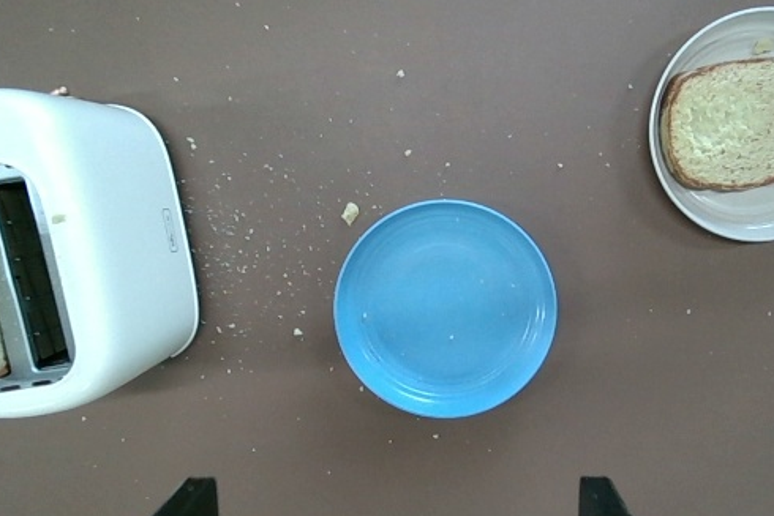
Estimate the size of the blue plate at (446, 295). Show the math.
Real size ≈ 19.7 cm
Edges: (335, 309), (556, 309)
Size in pixels = 556 - 335 = 221 px
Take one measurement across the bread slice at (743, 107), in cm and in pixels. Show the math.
Real size ≈ 10.8 cm
Edges: (738, 61), (752, 186)
Size in pixels = √((752 - 738)² + (186 - 61)²) = 126 px
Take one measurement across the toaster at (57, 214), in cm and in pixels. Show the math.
Real size ≈ 21.0 cm
Edges: (42, 93), (82, 403)
Size in pixels = √((82 - 42)² + (403 - 93)²) = 313 px
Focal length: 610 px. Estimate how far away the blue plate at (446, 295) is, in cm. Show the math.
Distance = focal length × real size / size in pixels = 610 × 19.7 / 221 = 54.4 cm
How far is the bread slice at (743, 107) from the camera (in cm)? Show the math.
Distance = focal length × real size / size in pixels = 610 × 10.8 / 126 = 52.3 cm
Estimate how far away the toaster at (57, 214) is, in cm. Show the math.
Distance = focal length × real size / size in pixels = 610 × 21.0 / 313 = 40.9 cm
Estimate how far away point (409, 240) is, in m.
0.549
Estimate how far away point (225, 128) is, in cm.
54.6
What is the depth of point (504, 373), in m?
0.561
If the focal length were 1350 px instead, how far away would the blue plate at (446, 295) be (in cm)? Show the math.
Distance = focal length × real size / size in pixels = 1350 × 19.7 / 221 = 120.3 cm
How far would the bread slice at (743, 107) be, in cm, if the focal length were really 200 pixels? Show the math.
Distance = focal length × real size / size in pixels = 200 × 10.8 / 126 = 17.1 cm
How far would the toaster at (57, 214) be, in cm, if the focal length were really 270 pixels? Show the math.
Distance = focal length × real size / size in pixels = 270 × 21.0 / 313 = 18.1 cm
